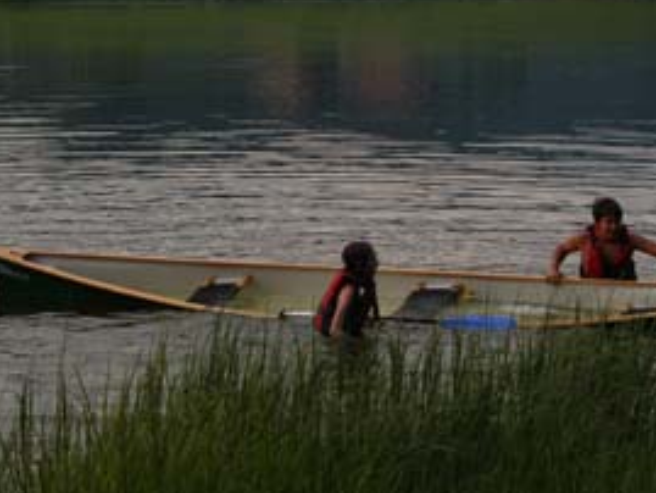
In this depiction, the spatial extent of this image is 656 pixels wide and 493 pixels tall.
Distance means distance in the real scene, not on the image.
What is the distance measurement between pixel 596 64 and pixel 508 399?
148 ft

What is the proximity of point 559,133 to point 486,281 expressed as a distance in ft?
62.0

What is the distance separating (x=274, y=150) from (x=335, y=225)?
8.91m

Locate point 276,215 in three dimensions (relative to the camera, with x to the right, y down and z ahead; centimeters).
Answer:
(-71, -42, 2476)

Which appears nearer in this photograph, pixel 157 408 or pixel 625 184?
pixel 157 408

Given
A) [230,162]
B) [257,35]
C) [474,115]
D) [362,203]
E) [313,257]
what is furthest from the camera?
[257,35]

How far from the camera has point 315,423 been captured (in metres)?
9.23

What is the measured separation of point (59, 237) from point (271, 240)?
2885 mm

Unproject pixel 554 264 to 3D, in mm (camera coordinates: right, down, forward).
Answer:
(2186, 176, 17137)

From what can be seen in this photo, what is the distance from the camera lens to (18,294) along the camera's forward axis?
18.1m

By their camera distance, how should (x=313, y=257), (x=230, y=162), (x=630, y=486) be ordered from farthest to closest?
(x=230, y=162), (x=313, y=257), (x=630, y=486)

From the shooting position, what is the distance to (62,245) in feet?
75.5

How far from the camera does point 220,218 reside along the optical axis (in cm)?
2458

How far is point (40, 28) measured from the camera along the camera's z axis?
75.8m

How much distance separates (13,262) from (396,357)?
27.1 feet

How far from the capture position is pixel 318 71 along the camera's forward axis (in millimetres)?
51660

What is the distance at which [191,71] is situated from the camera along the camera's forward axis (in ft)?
168

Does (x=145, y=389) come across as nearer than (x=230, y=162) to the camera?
Yes

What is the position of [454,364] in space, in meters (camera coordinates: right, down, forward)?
(0.72, 0.68, 10.17)

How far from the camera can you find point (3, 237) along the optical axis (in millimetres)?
23554

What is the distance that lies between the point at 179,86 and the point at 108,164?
15874 millimetres

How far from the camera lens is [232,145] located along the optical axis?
1314 inches

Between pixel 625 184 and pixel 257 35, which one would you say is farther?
pixel 257 35
